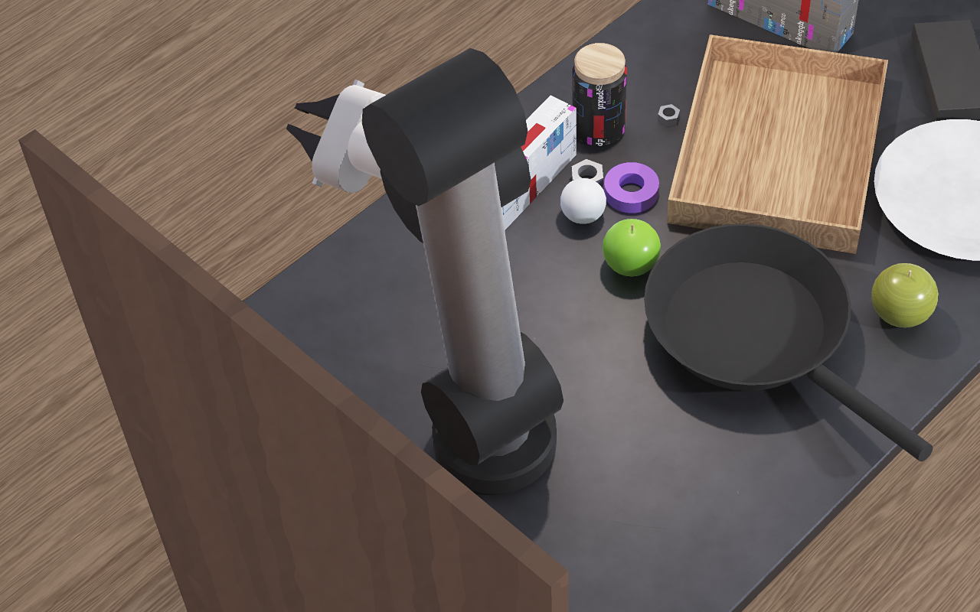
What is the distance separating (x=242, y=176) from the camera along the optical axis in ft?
10.715

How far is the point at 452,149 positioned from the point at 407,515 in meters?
0.334

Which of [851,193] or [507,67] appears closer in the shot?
[851,193]

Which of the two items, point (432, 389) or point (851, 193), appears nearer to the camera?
point (432, 389)

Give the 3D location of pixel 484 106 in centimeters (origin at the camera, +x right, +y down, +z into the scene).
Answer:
(-0.5, -18.3, 163.4)

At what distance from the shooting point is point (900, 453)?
284.2 centimetres

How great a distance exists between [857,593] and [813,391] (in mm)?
743

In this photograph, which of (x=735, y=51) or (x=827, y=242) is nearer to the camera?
(x=827, y=242)

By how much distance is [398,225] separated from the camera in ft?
7.329

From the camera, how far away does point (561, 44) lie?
3447mm

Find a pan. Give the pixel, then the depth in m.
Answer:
[759, 316], 2.119 m

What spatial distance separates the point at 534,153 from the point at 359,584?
63.0 centimetres

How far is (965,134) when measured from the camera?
2.271 metres

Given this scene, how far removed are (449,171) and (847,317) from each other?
0.637 meters

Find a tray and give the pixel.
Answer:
(779, 141)

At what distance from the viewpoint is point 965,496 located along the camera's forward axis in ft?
9.146

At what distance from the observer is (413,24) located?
11.477ft

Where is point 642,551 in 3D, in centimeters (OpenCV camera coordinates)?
(16.6, 26.6, 193.3)

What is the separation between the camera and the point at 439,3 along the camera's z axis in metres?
3.532
